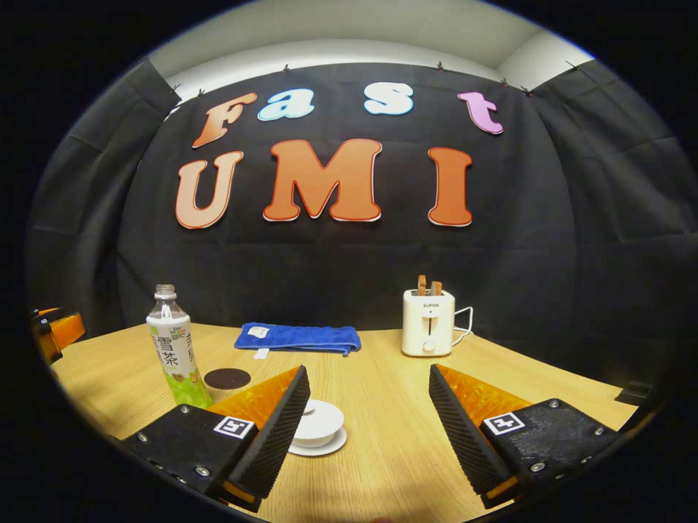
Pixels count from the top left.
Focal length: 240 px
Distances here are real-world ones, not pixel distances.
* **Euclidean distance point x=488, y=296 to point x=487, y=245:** 8.4 in
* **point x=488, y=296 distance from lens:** 28.9 in
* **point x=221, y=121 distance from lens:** 27.3 in
